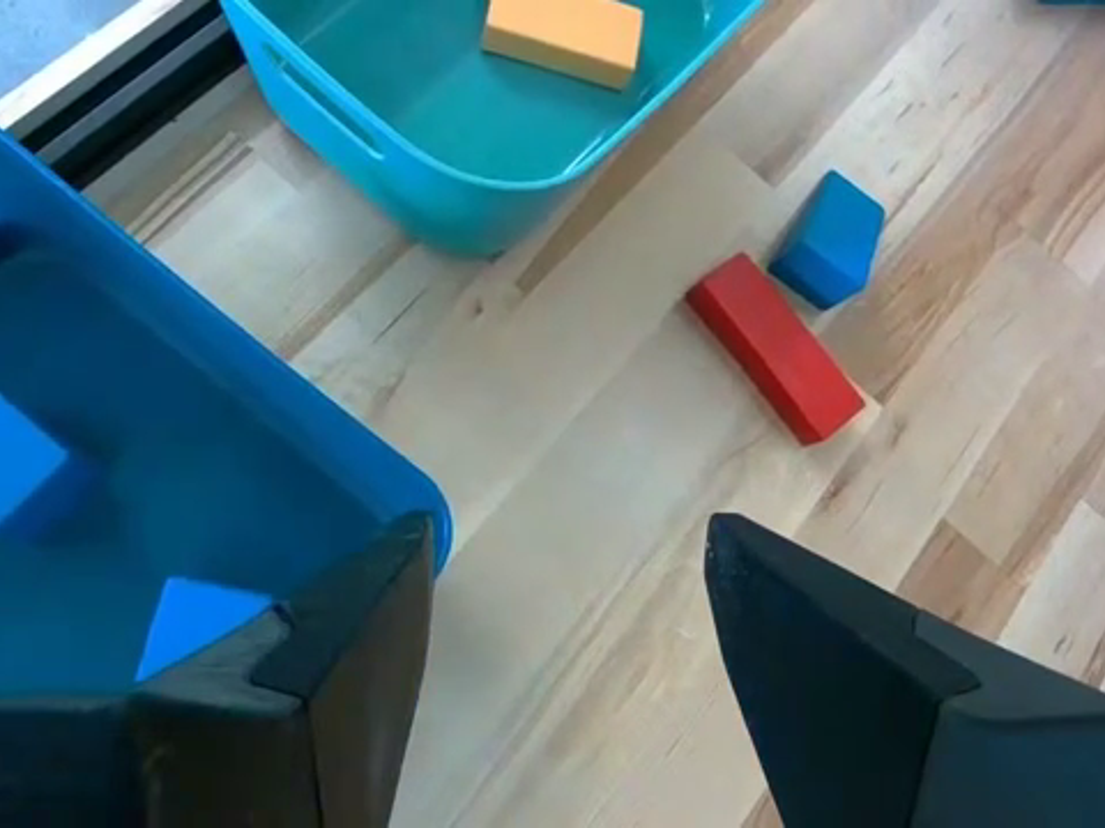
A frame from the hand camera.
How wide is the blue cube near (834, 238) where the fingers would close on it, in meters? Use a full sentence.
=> The real-world width of the blue cube near (834, 238) is close to 0.034 meters.
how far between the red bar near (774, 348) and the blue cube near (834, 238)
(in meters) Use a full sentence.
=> The segment joining the red bar near (774, 348) and the blue cube near (834, 238) has a length of 0.052 meters.
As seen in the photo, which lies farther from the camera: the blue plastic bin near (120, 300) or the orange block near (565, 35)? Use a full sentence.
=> Depth comparison of the blue plastic bin near (120, 300) and the orange block near (565, 35): the farther is the orange block.
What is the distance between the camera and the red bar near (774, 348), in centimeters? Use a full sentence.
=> From the lens, the red bar near (774, 348) is about 27.7 centimeters away.
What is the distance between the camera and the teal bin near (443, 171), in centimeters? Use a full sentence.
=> In this image, the depth of the teal bin near (443, 171) is roughly 19.8 centimeters.
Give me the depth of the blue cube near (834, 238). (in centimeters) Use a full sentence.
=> The blue cube near (834, 238) sits 28.7 centimeters from the camera.
